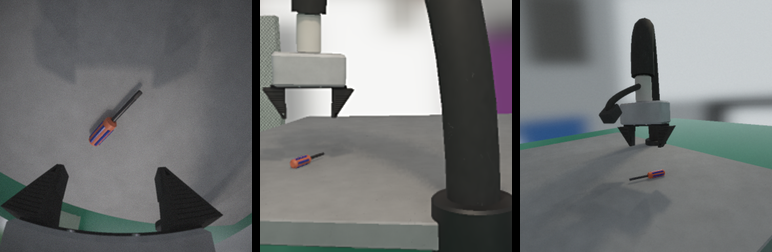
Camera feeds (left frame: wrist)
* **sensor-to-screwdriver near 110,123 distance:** 17.2 centimeters.
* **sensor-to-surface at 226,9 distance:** 10.6 centimeters.
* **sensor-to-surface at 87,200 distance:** 29.3 centimeters.
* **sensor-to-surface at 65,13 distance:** 12.0 centimeters.
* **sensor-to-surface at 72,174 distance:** 24.8 centimeters.
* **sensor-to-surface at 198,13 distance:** 11.5 centimeters.
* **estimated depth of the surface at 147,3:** 11.5 centimeters.
